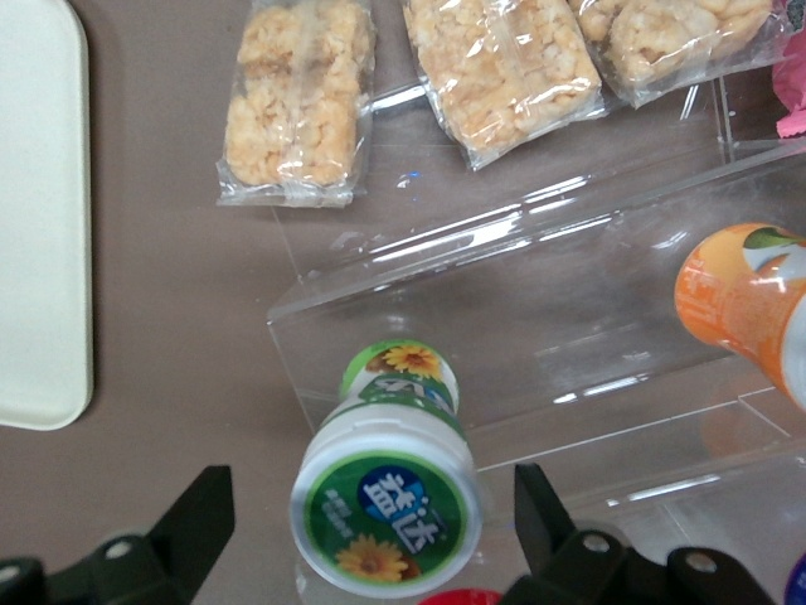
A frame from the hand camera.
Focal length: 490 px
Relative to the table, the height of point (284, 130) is 54 millimeters.
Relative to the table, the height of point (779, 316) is 149 millimeters.
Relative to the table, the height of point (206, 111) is 0 millimeters.
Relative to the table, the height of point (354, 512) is 170 millimeters.
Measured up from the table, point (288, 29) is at 30 millimeters.
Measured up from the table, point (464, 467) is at 167 millimeters.
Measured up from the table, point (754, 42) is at 58 millimeters.
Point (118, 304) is 0 millimeters above the table.
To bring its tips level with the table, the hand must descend 146 millimeters.
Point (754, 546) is 137 millimeters above the table.
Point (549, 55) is 51 millimeters above the table.
